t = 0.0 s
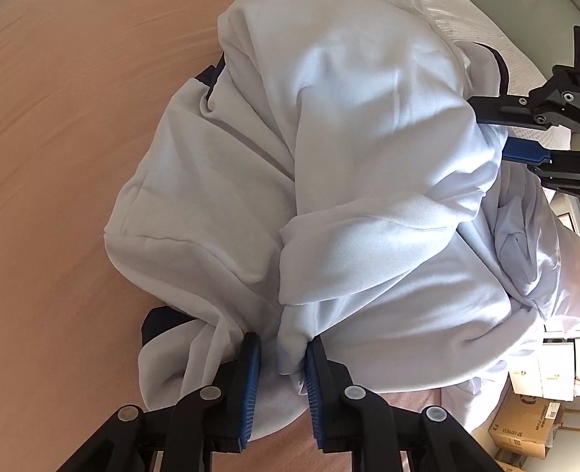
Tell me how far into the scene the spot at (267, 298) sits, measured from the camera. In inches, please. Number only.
4.6
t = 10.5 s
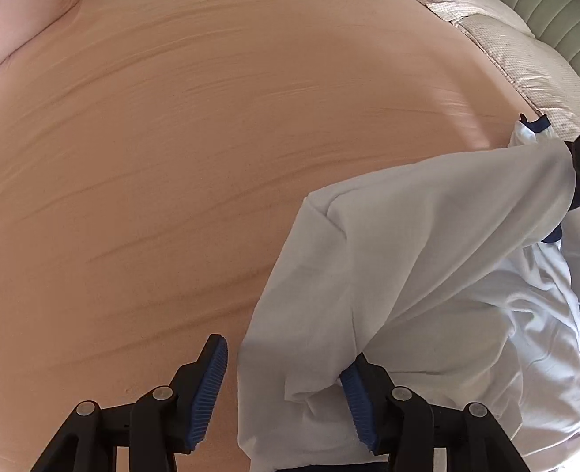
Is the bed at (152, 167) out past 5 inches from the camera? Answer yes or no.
Yes
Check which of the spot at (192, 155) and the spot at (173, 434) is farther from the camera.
spot at (192, 155)
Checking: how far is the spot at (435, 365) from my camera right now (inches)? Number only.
5.0
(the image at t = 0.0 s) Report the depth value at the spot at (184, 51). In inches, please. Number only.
6.3
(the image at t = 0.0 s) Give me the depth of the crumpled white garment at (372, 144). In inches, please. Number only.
5.1
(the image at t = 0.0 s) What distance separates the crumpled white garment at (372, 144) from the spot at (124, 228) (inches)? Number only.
5.0
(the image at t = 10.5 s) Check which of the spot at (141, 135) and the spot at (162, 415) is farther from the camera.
spot at (141, 135)
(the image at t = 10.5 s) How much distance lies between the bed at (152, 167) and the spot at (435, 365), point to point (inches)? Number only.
8.7
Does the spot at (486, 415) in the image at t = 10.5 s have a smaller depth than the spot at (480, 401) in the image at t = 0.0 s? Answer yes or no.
Yes
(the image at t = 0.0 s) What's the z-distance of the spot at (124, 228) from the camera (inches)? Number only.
4.3
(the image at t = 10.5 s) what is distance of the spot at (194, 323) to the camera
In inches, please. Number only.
5.6
